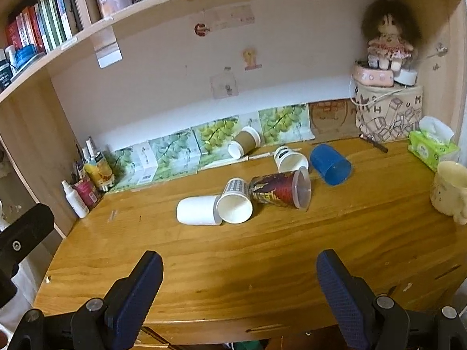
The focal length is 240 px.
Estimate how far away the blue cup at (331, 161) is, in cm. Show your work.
Physical span ~ 6.7 cm
Opposite edges: (318, 173), (341, 154)
Apparent span = sqrt((341 - 318)**2 + (173 - 154)**2) = 30 px
Distance = focal length * physical span / apparent span = 240 * 6.7 / 30 = 53.6 cm
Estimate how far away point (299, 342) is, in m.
0.879
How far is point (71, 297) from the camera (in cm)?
41.6
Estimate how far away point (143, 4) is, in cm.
28.4
